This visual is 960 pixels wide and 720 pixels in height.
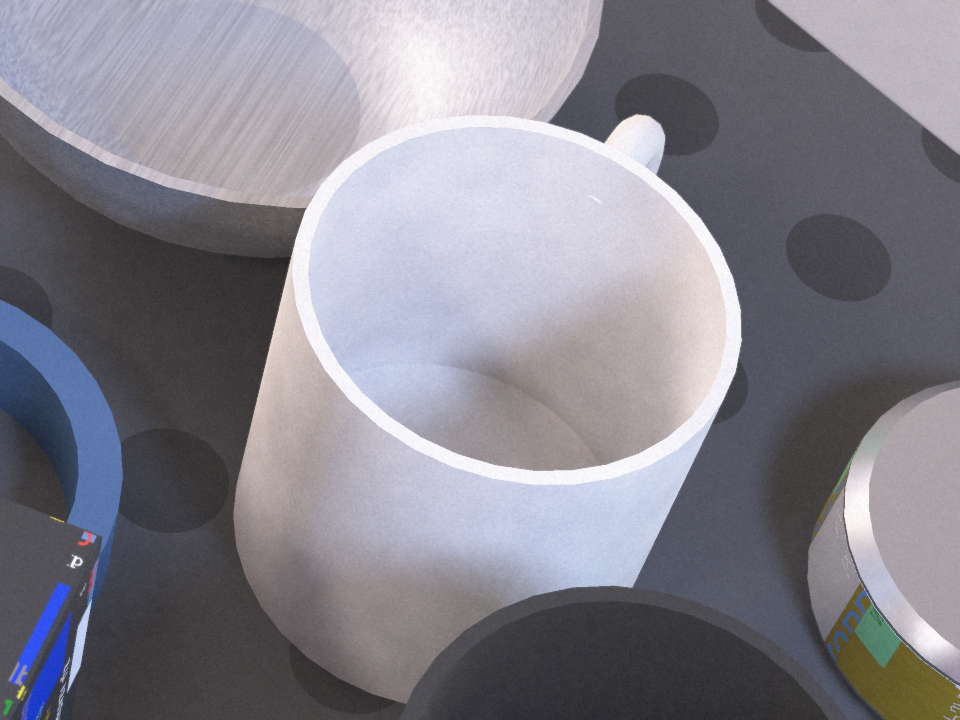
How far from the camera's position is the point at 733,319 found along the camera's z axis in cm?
52.2

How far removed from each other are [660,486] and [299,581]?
80mm

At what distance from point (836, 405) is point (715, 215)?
0.193ft

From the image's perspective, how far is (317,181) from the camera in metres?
0.629

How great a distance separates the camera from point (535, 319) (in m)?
0.585

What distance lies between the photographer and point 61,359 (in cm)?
56.1

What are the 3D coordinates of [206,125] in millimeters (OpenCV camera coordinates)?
(-64, -55, 632)

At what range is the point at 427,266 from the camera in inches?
22.59

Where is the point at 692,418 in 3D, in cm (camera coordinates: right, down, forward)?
(4.0, 1.1, 50.6)

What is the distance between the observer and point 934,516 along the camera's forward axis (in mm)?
569

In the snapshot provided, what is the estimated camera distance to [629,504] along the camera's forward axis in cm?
50.8

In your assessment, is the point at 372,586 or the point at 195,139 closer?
the point at 372,586

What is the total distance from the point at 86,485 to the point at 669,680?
137mm

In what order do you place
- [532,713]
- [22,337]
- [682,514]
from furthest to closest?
[682,514], [22,337], [532,713]

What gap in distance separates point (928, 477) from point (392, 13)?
18.0cm

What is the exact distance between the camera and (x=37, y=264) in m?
0.603

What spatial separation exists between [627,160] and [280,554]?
106 millimetres

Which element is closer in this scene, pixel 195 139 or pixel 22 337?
pixel 22 337

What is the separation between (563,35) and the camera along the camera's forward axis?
61.4 cm

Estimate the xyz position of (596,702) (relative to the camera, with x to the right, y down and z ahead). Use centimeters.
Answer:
(2.1, 6.2, 48.5)

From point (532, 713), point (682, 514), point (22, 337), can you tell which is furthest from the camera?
point (682, 514)

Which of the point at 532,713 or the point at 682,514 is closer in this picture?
the point at 532,713

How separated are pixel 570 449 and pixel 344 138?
9.8 centimetres
